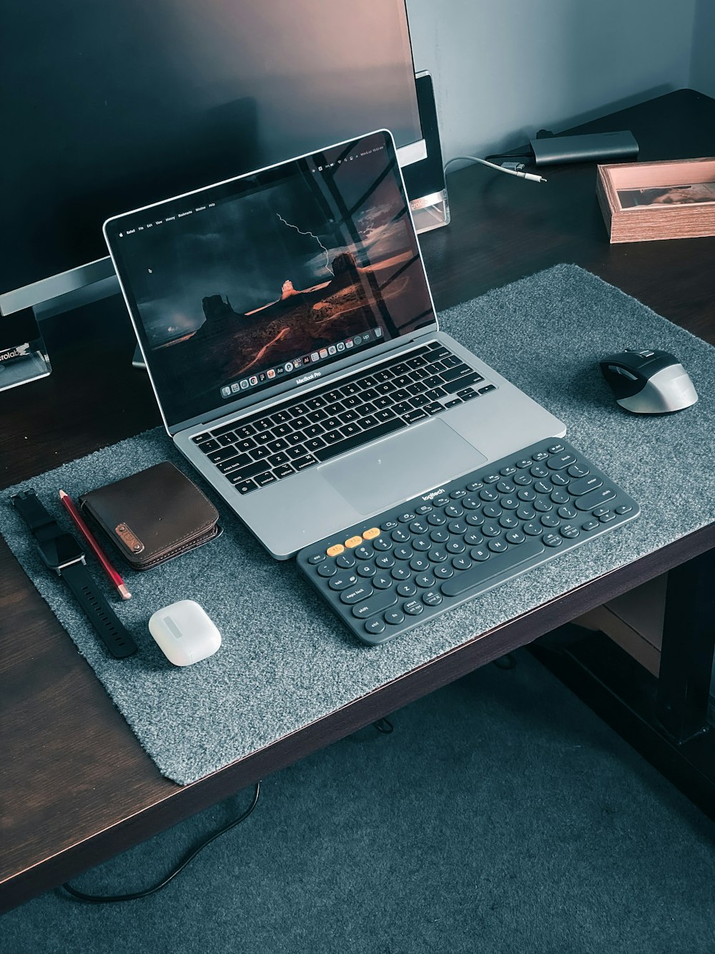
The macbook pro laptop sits 1.35 meters from the camera.
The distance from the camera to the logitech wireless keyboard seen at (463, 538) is 1.18 meters.
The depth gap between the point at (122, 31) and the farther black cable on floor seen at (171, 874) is 0.43 meters.
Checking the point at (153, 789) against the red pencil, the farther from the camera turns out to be the red pencil.
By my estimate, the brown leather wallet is 1.22 meters from the camera.
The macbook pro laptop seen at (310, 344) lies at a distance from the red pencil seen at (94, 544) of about 0.28 meters.
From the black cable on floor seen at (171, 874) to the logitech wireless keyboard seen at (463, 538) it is 0.73 meters.
